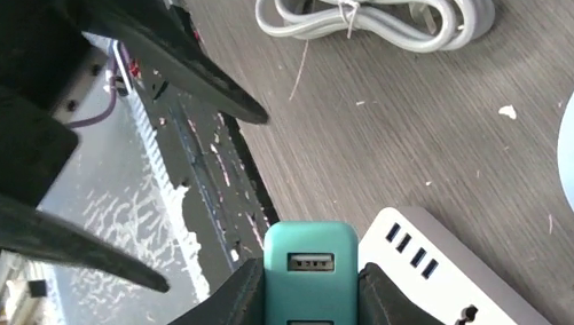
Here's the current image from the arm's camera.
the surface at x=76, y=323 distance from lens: 0.70 meters
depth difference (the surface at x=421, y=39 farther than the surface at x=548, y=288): 0.04 meters
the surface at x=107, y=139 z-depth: 0.65 meters
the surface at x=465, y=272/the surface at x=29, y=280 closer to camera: the surface at x=465, y=272
